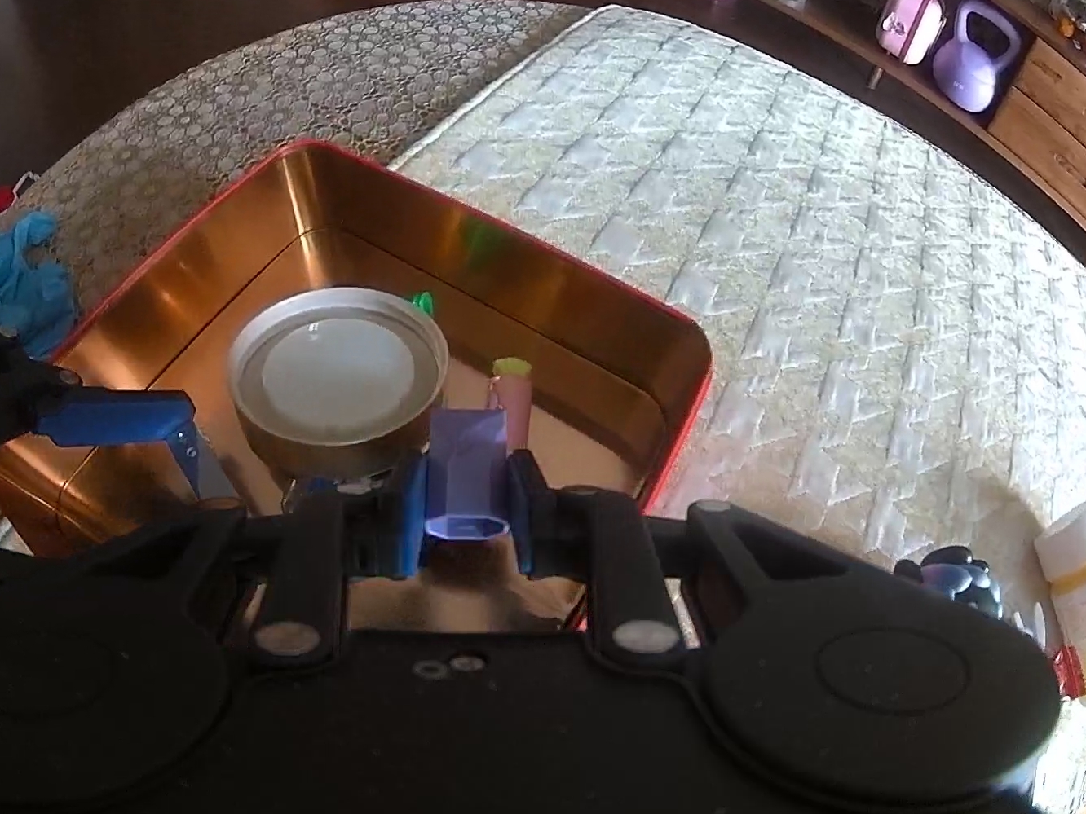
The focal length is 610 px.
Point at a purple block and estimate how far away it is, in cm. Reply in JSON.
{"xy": [465, 451], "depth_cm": 14.3}
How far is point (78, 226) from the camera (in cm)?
29.4
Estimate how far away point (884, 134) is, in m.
0.355
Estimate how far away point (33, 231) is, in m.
0.273
